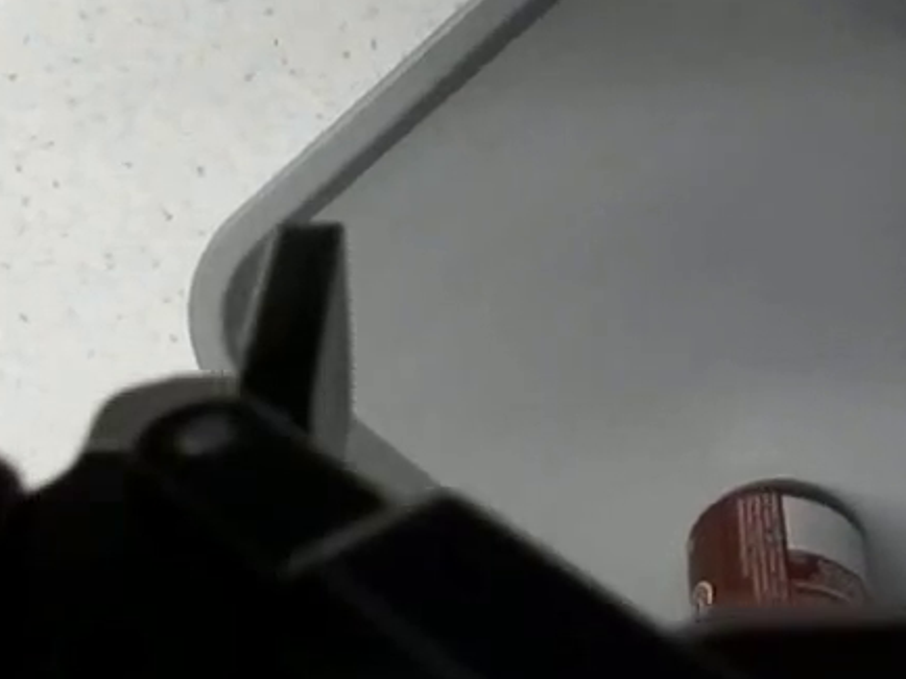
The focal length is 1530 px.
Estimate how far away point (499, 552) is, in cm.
9.5
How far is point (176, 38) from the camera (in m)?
0.44
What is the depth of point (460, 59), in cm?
42.0
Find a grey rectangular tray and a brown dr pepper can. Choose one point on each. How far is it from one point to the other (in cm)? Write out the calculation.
Grey rectangular tray: at (750, 258), depth: about 45.4 cm
Brown dr pepper can: at (777, 540), depth: about 47.8 cm
Gap in the image plane: about 9.1 cm
Depth gap = 47.8 - 45.4 = 2.4 cm
Distance = sqrt(gap in the image plane^2 + depth gap^2) = sqrt(9.1^2 + 2.4^2) = 9.4 cm
